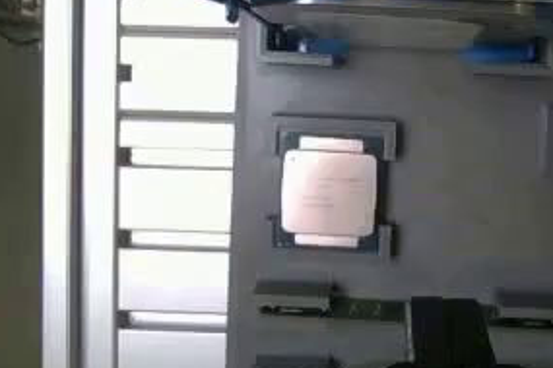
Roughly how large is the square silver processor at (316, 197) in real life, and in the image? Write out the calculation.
True size ≈ 4.2 cm
Opposite edges: (283, 196), (378, 200)
Size in the image = √((378 - 283)² + (200 - 196)²) = 95 px
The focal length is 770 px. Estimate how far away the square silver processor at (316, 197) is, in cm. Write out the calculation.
Depth = focal length · true size / size in the image = 770 · 4.2 / 95 = 34.0 cm
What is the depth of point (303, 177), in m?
0.340
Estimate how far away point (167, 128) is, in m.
0.364
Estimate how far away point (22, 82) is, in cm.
121.7
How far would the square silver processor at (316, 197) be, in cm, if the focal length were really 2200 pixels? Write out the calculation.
Depth = focal length · true size / size in the image = 2200 · 4.2 / 95 = 97.3 cm
